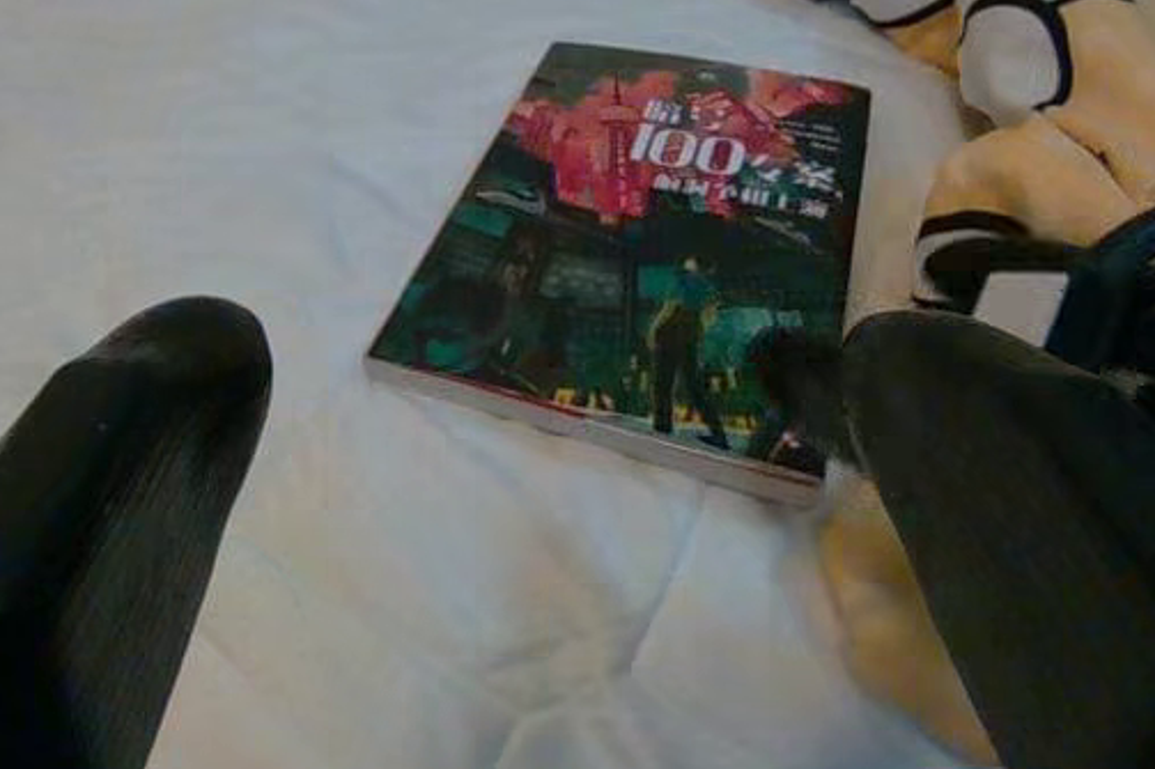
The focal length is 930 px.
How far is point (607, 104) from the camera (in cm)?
38.6
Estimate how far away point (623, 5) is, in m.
0.459
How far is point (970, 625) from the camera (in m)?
0.079
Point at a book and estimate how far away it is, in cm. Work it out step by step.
Pixel: (637, 255)
Edges: (441, 228), (845, 292)
Size in pixels = √((845 - 441)² + (292 - 228)²) = 409 px
Actual size ≈ 14.0 cm
Distance = focal length × actual size / size in pixels = 930 × 14.0 / 409 = 31.8 cm
